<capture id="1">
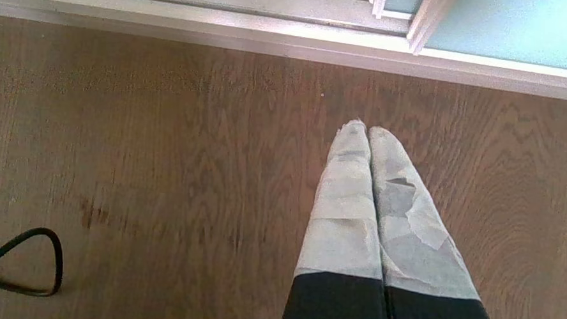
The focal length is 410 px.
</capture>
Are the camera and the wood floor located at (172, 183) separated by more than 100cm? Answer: No.
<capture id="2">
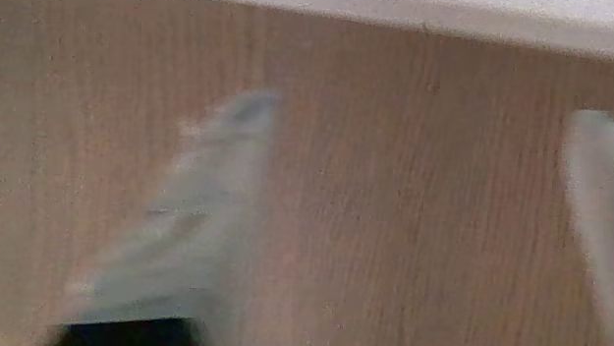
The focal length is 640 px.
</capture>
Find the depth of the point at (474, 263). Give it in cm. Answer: Approximately 38.5cm.
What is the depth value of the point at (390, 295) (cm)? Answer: Approximately 39.3cm.
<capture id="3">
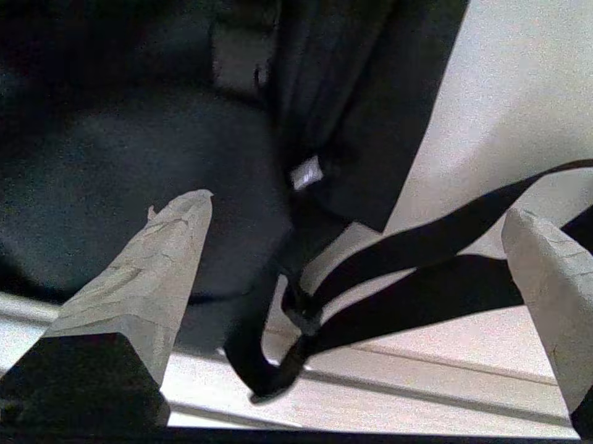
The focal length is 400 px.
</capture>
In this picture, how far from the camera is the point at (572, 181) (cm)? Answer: Approximately 25.9cm.
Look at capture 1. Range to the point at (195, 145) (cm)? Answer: Approximately 60.6cm.
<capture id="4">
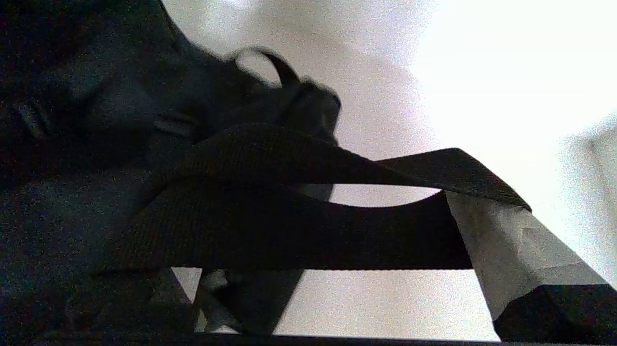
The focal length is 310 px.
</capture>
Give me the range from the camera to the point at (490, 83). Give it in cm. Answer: Approximately 46.9cm.
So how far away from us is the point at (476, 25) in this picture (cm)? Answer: Approximately 40.9cm.
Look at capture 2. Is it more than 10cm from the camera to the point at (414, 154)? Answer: Yes.
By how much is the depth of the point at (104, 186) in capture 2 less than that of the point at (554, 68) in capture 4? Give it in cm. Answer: 6.1cm.
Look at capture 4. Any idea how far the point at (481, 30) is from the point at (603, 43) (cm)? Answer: Approximately 15.9cm.
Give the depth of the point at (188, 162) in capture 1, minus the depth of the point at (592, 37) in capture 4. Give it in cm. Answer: 20.1cm.
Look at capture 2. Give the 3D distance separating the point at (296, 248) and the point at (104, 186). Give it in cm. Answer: Approximately 11.7cm.
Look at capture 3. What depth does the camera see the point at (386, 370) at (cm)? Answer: Approximately 27.8cm.
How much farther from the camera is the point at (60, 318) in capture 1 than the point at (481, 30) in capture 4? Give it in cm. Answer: 20.1cm.
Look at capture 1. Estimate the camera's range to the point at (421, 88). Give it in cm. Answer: Approximately 57.6cm.
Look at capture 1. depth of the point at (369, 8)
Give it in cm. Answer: Approximately 51.7cm.
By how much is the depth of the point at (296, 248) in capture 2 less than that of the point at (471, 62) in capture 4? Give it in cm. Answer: 6.3cm.
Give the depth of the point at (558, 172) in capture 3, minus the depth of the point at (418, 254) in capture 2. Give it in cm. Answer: -12.7cm.
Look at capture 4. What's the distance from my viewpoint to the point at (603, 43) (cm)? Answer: Approximately 40.8cm.
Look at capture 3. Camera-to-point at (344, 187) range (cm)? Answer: Approximately 23.6cm.
